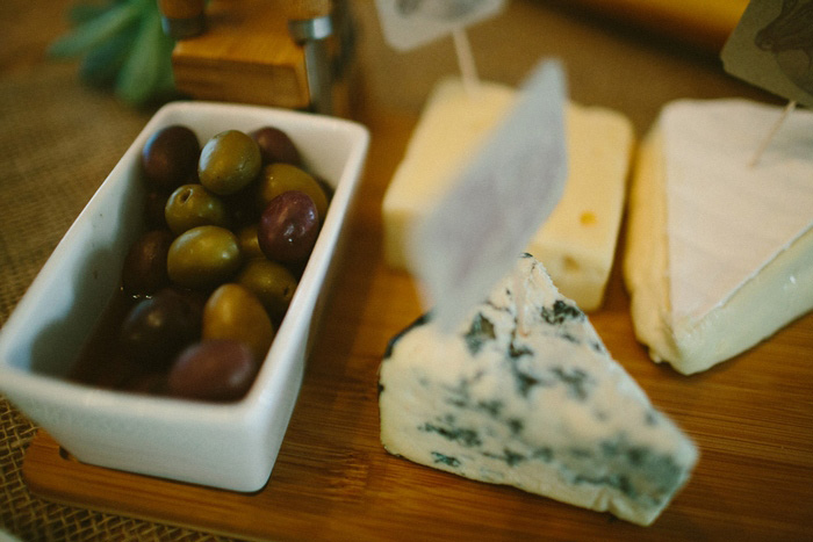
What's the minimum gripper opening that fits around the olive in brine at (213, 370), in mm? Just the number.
15
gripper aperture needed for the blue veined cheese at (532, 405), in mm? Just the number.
51
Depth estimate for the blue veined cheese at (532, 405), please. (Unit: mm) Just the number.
186
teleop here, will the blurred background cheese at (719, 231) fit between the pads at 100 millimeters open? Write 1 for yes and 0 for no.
1
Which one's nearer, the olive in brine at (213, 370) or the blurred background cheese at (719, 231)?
olive in brine
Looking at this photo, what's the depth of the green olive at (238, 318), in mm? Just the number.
192
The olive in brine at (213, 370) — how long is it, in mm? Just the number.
22
